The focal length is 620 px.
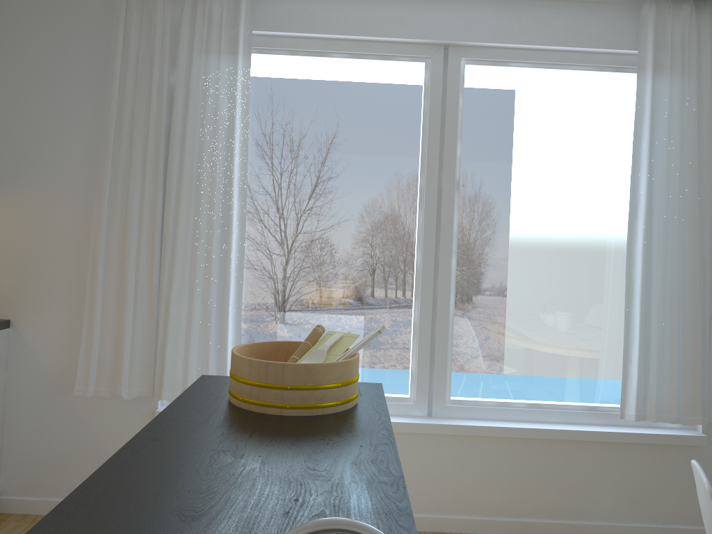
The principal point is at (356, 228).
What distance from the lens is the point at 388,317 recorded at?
318cm

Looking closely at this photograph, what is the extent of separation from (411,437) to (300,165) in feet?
4.90

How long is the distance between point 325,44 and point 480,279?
1.45 metres

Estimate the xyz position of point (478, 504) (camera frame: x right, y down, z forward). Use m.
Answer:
(0.61, 1.38, 3.07)

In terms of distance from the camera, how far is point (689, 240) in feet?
9.92

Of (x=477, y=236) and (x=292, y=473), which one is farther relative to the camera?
(x=477, y=236)

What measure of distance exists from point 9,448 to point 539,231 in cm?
289

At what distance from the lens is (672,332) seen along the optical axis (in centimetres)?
300

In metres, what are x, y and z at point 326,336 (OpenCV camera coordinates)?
(-0.10, 0.35, 1.99)

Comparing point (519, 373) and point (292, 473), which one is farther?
point (519, 373)

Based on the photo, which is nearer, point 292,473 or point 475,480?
point 292,473

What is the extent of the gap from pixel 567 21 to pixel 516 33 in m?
0.27

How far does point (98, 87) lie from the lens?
3.10 metres

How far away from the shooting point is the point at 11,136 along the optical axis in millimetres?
3089

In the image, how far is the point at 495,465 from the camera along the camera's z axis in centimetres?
308

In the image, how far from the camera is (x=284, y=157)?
3196mm

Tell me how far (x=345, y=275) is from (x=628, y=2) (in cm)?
201

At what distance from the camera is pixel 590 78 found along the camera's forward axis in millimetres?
3226

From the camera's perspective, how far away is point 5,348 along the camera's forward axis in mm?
3035

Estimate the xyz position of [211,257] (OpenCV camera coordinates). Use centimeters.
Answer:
(-70, 14, 298)

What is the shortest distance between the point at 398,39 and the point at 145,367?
81.0 inches
